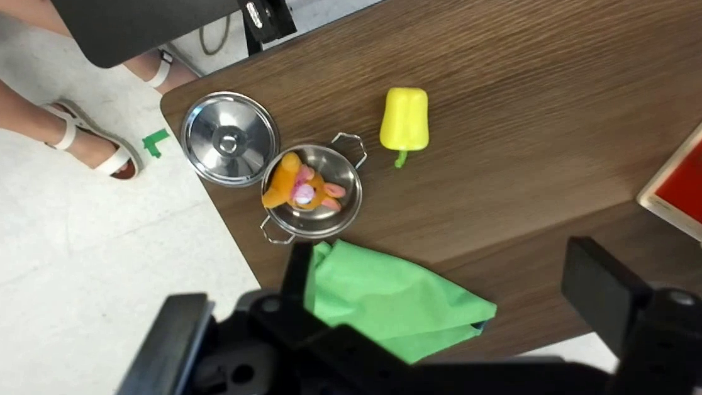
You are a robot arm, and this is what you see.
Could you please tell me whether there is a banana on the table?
No, there is no banana on the table.

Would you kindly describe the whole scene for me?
A brown wood-grain table is seen from above, holding several household and toy items, with dark gripper parts along the bottom of the view. Beyond the table's edge is a pale floor, where someone's feet in white-strapped sandals can be seen.

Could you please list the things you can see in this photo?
I can see a metal pot with an orange and pink soft toy in it, a metal lid, a yellow pepper-shaped item, a green cloth, part of a red item with a pale border, a wood-grain table, a person's legs and sandals, a piece of green tape on the floor, and black gripper parts.

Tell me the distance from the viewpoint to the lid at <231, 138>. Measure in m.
Approximately 0.470m.

